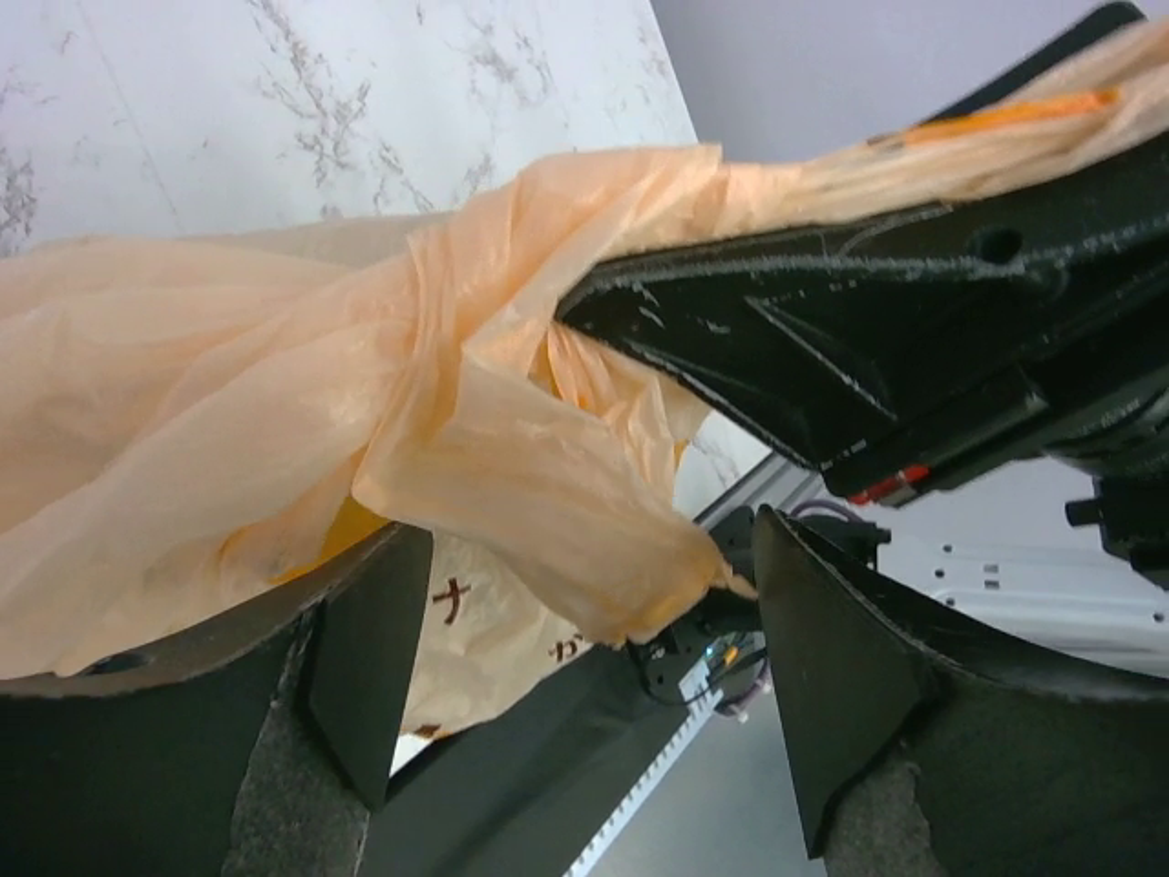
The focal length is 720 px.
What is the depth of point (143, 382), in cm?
15.0
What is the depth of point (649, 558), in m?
0.14
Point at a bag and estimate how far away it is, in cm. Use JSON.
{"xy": [229, 402], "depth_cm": 12.6}
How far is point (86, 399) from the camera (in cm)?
15.2
